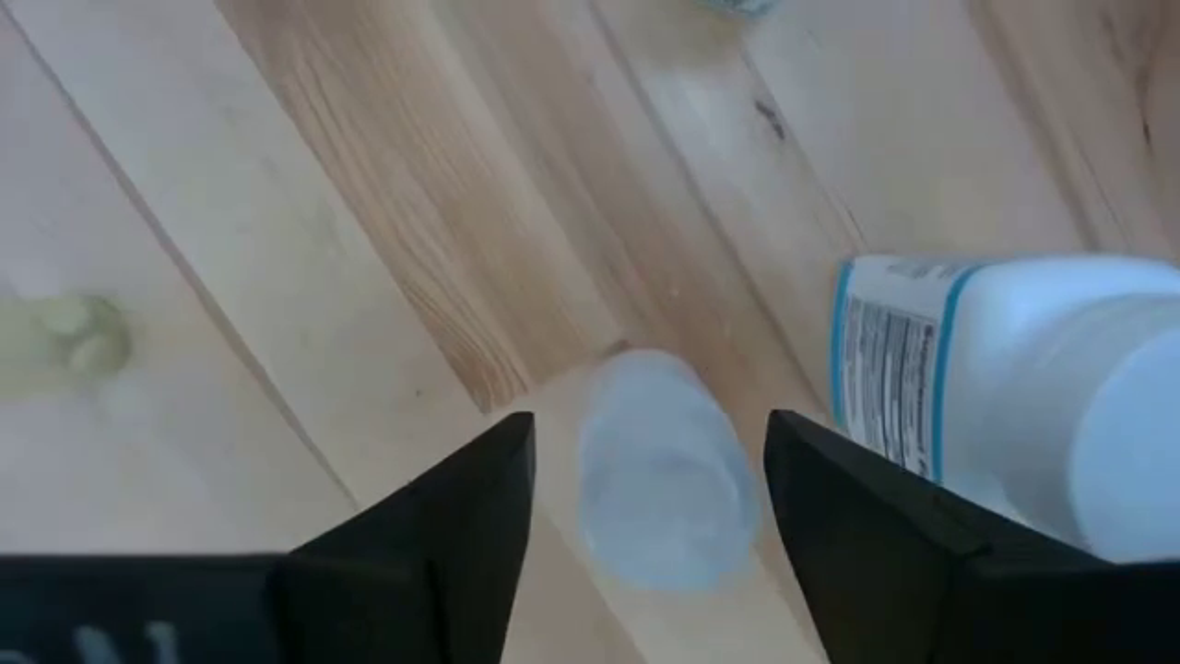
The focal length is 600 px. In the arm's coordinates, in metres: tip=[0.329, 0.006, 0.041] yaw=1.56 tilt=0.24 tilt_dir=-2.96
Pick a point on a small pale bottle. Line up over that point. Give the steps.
Small pale bottle: at (659, 469)
Going straight down, the gripper lands at: (656, 439)
Gap right in the picture ≈ 0.000 m
Gap up in the picture ≈ -0.003 m
Picture right, in the arm's axes = (cos(yaw), sin(yaw)) = (cos(1.56), sin(1.56)) = (0.011, 1.000)
Picture up, in the arm's axes = (-sin(yaw), cos(yaw)) = (-1.000, 0.011)
Move = gap right × picture right + gap up × picture up = 0.000 × (0.011, 1.000) + (-0.003) × (-1.000, 0.011) = (0.003, 0.000) m
Goal = tip + move = (0.329, 0.006) + (0.003, 0.000) = (0.332, 0.006) m
Length of the move = √(0.003² + 0.000²) = 0.003 m
Lined up already (within 0.02 m)? 0.003 < 0.02, so yes
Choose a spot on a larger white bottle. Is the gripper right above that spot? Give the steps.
Larger white bottle: at (1024, 395)
Going straight down, the gripper lands at: (656, 439)
Gap right in the picture ≈ 0.052 m
Gap up in the picture ≈ 0.014 m
Picture right, in the arm's axes = (cos(yaw), sin(yaw)) = (cos(1.56), sin(1.56)) = (0.011, 1.000)
Picture up, in the arm's axes = (-sin(yaw), cos(yaw)) = (-1.000, 0.011)
Move = gap right × picture right + gap up × picture up = 0.052 × (0.011, 1.000) + 0.014 × (-1.000, 0.011) = (-0.013, 0.052) m
Goal = tip + move = (0.329, 0.006) + (-0.013, 0.052) = (0.316, 0.058) m
Length of the move = √((-0.013)² + 0.052²) = 0.054 m
Lined up (within 0.02 m)? 0.054 ≥ 0.02, so no
